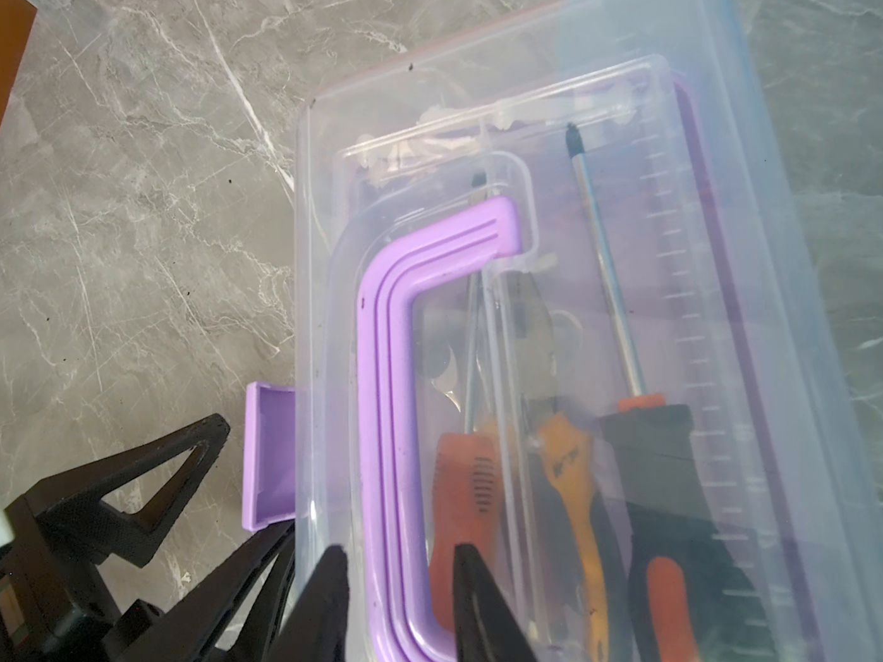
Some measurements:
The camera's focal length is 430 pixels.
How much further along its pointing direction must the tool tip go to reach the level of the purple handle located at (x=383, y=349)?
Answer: approximately 5.1 cm
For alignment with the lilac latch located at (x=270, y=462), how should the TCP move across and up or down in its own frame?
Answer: 4.9 cm left, 3.4 cm down
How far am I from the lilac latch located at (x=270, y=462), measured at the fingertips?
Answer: approximately 8.9 cm
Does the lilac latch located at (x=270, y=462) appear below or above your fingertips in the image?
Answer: above
